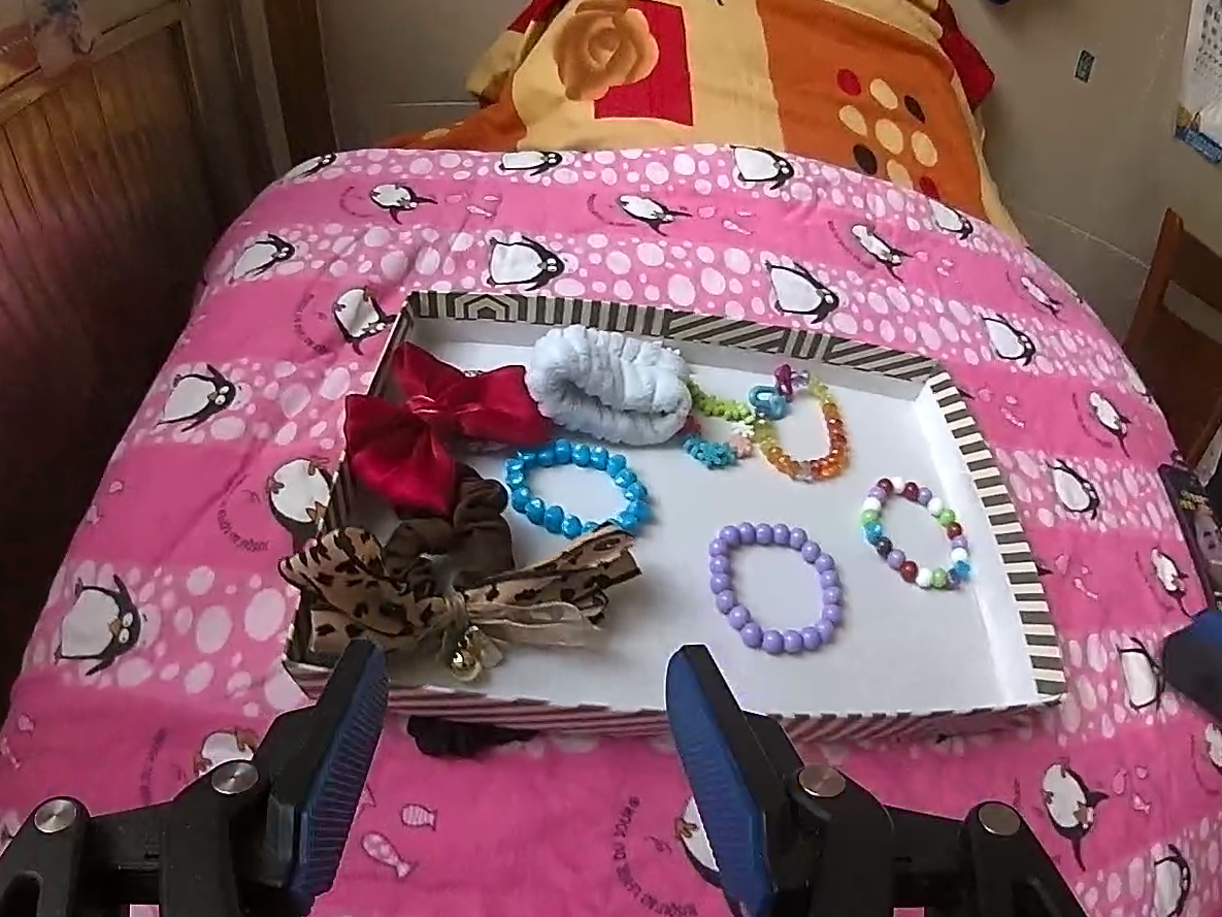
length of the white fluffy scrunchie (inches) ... 3.2
